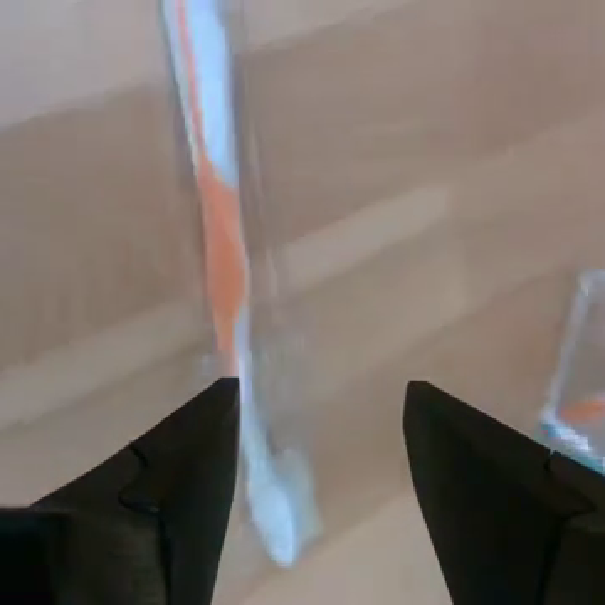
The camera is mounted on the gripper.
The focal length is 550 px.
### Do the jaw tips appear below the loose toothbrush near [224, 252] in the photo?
Yes.

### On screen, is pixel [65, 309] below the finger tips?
No.

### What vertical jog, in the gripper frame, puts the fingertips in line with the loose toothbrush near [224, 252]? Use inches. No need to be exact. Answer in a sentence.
You'd move 1 inch up.

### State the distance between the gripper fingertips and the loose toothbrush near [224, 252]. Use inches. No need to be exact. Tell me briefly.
2 inches away.

